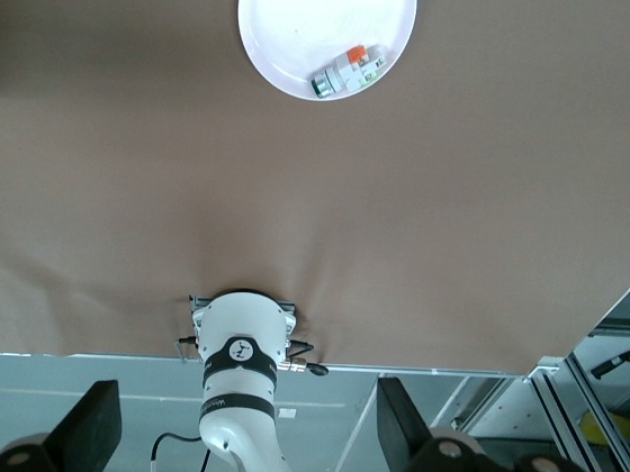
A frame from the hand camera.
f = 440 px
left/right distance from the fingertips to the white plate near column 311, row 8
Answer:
0.050 m right.
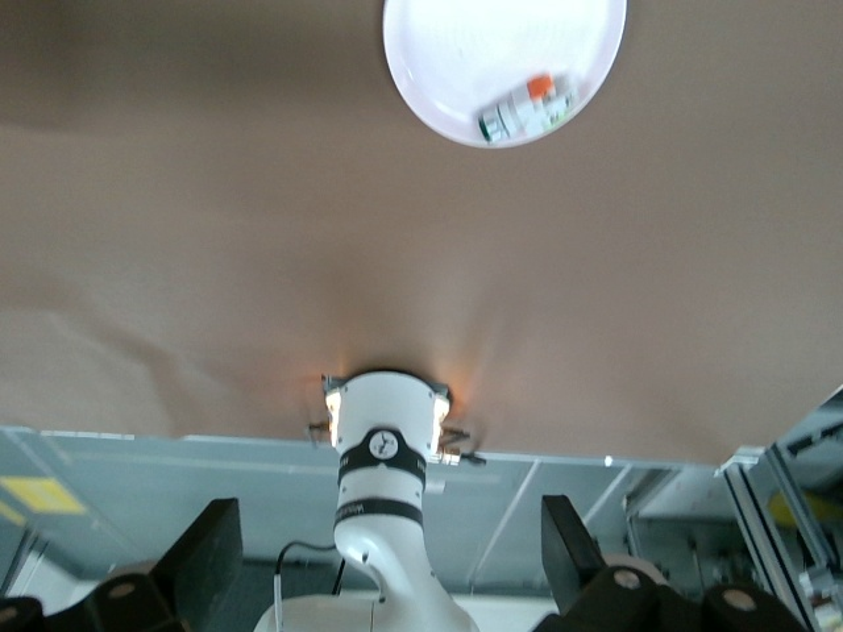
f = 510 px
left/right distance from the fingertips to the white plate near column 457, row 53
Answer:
0.041 m right.
